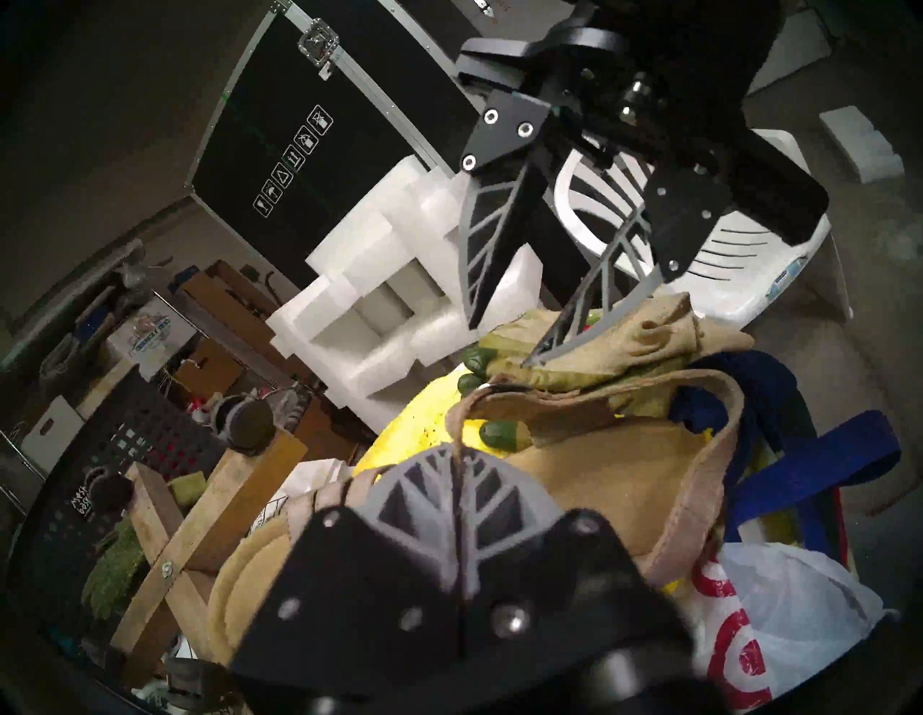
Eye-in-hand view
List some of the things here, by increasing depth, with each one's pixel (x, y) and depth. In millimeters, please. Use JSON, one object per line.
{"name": "white plastic chair", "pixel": [742, 266], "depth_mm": 755}
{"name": "white foam block", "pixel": [446, 331], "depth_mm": 936}
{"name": "white foam block", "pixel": [411, 283], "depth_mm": 1107}
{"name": "white styrofoam packaging", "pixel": [384, 308], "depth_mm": 1221}
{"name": "cardboard box", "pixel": [314, 430], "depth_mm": 1770}
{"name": "cardboard box", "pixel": [211, 369], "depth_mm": 1848}
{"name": "cardboard box", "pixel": [208, 292], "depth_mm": 2308}

